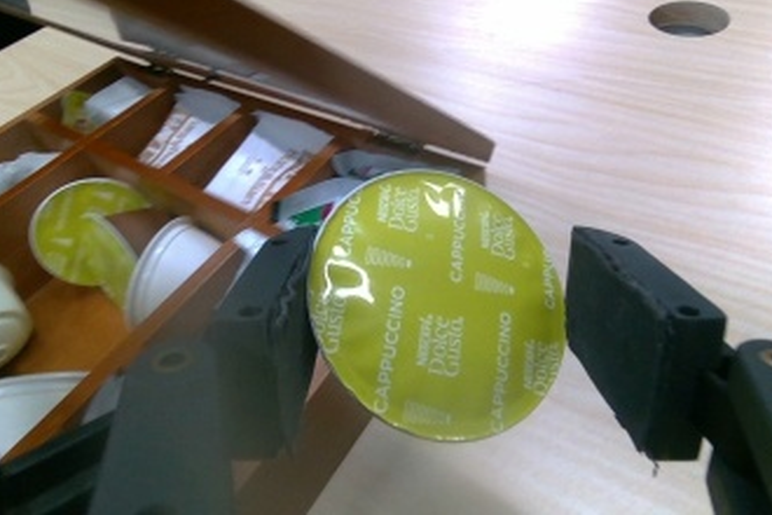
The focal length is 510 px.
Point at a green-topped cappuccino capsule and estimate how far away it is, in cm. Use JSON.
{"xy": [436, 296], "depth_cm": 8.6}
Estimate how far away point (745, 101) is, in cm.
27.8
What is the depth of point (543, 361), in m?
0.088
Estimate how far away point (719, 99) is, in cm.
28.3
